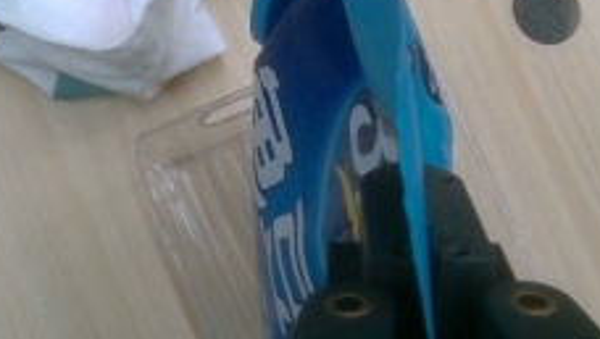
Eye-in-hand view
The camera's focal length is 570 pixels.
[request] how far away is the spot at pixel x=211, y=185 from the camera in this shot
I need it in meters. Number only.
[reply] 0.355
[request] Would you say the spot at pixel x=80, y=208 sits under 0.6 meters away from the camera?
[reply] Yes
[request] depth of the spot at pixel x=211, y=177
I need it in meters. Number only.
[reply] 0.356
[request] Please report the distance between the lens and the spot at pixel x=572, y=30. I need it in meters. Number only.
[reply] 0.373
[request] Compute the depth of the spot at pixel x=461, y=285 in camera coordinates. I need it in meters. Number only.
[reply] 0.076
